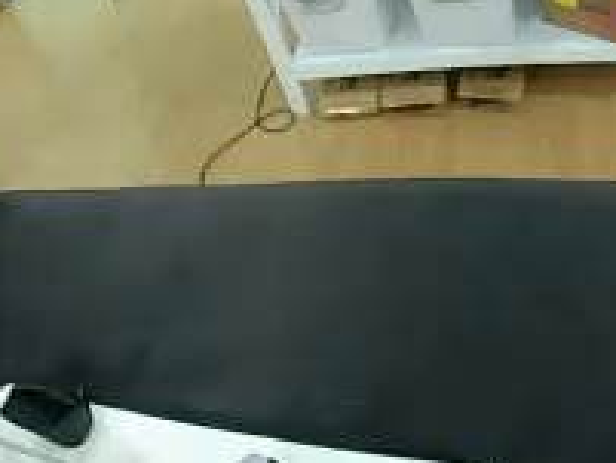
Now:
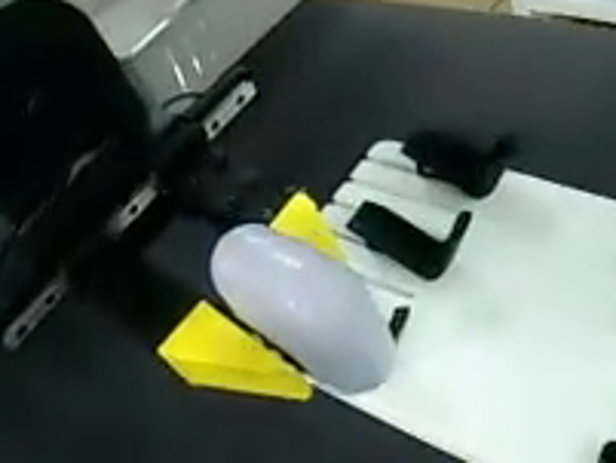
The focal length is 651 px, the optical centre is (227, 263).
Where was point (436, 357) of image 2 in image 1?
out of view
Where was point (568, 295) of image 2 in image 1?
out of view
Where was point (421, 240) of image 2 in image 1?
out of view
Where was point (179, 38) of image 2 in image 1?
out of view
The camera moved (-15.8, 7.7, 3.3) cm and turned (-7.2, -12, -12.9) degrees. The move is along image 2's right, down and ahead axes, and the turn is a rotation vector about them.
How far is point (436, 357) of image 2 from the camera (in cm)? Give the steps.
Match in image 1: out of view, so can't triangulate
Estimated depth ≈ 27.9 cm
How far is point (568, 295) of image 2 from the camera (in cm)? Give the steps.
Match in image 1: out of view, so can't triangulate
Estimated depth ≈ 27.0 cm
